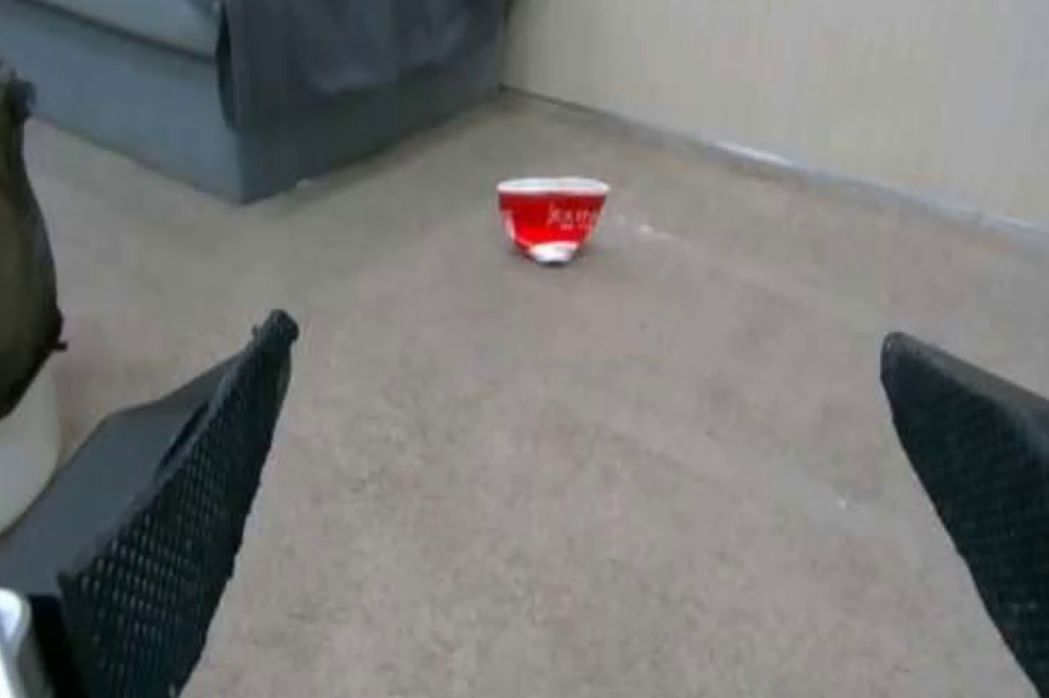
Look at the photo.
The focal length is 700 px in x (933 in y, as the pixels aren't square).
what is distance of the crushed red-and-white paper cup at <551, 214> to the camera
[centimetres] around 97.6 cm
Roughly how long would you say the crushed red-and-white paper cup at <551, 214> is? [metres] around 0.131 m
